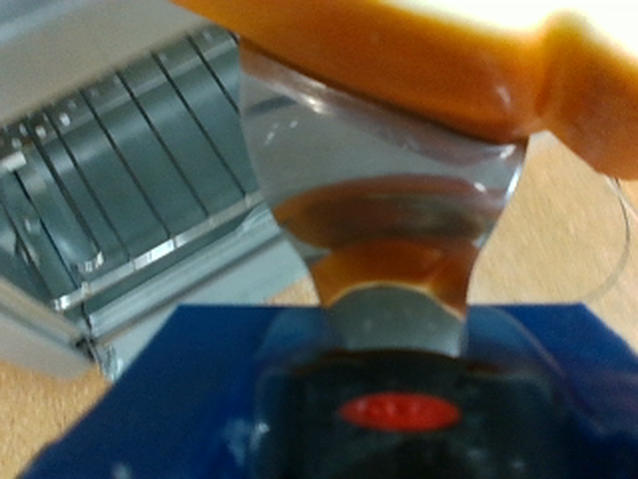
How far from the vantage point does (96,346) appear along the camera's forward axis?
0.30m

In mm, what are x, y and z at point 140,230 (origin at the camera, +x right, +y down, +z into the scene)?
(-79, -3, 256)

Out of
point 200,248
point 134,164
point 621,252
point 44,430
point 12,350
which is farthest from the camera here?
point 621,252

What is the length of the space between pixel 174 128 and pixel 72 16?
111mm

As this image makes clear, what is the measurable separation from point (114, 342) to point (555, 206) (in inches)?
11.14

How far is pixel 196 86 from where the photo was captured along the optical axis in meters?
0.28

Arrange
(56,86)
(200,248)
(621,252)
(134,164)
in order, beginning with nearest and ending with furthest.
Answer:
(56,86) < (134,164) < (200,248) < (621,252)

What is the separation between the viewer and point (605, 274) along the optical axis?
0.39 meters

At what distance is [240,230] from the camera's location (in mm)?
301

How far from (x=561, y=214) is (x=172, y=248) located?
0.26 meters

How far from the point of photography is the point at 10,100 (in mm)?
166

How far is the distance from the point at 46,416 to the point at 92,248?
15.7cm

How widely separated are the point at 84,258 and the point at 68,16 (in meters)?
0.12

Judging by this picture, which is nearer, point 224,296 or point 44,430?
point 224,296

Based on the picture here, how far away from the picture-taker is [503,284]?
0.39 m

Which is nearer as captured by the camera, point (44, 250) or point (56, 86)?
point (56, 86)

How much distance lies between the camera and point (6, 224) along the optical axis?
24.7 centimetres

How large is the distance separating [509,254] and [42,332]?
0.27m

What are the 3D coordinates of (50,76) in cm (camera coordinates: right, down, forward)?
(-7.6, -4.4, 16.7)

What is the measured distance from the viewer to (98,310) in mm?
290

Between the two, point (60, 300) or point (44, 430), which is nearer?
point (60, 300)

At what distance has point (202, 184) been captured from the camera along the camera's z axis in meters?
0.26

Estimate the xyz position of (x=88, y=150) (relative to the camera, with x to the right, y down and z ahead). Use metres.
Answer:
(-0.106, -0.039, 0.270)
